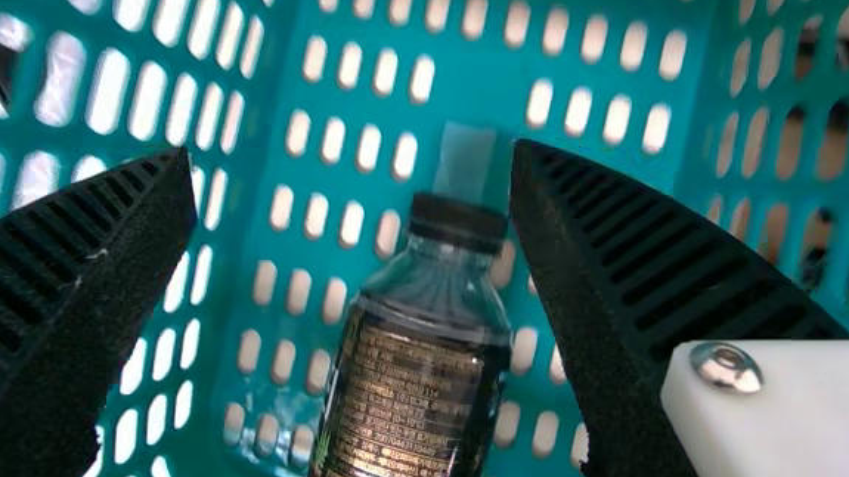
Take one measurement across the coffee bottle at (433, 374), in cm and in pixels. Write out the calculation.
True size ~ 6.2 cm
Edge pixels: (340, 353), (500, 390)
Size in pixels = sqrt((500 - 340)**2 + (390 - 353)**2) = 164 px
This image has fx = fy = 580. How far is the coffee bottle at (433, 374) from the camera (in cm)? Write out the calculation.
Distance = focal length * true size / size in pixels = 580 * 6.2 / 164 = 21.9 cm
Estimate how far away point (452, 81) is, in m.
0.277
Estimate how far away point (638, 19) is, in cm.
26.3
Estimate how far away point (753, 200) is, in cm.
21.0
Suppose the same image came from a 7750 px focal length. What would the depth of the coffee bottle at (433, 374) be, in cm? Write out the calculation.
Distance = focal length * true size / size in pixels = 7750 * 6.2 / 164 = 293.0 cm
